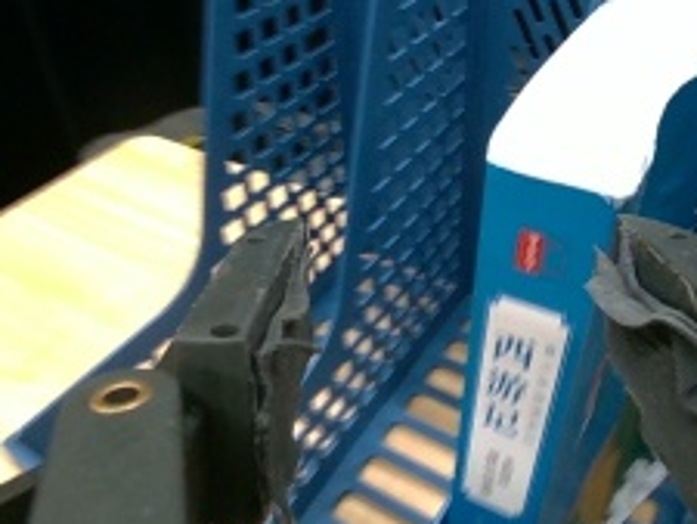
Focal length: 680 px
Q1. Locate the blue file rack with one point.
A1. column 370, row 159

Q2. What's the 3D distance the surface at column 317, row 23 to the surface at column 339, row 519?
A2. 9.9 in.

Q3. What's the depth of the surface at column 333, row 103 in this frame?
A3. 15.0 in.

